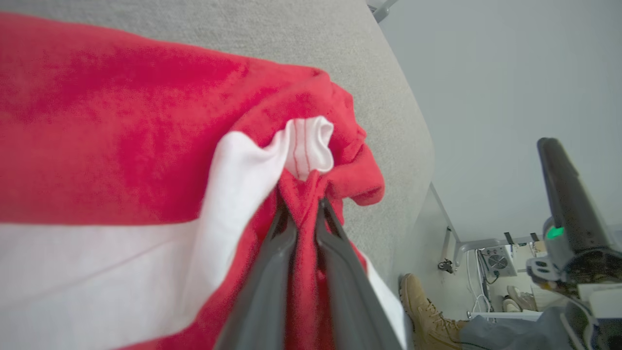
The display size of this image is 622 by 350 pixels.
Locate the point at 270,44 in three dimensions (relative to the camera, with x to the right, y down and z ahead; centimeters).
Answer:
(-2.9, -9.3, 18.2)

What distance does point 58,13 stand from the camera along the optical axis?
8.7 cm

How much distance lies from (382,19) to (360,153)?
113.6cm

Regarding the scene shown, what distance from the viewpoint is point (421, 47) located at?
1.021 meters

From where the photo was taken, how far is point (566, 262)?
0.514 ft

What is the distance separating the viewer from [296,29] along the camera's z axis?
8.51 inches

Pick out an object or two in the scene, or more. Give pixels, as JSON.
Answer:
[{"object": "garment", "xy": [304, 228]}]

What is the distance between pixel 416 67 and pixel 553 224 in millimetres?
1066

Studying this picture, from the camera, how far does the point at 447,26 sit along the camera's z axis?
94.3cm

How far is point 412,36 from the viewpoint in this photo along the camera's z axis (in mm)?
1019

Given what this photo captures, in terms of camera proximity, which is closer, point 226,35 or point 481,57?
point 226,35

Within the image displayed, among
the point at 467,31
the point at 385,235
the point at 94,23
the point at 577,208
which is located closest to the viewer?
the point at 94,23

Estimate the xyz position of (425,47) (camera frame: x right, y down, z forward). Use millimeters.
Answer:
(498, -513, 1015)

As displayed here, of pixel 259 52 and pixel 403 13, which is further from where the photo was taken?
pixel 403 13

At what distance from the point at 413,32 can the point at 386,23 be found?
125 mm

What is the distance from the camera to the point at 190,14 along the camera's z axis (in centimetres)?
13.5

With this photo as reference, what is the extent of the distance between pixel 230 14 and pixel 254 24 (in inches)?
0.82

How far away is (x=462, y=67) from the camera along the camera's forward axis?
976 millimetres
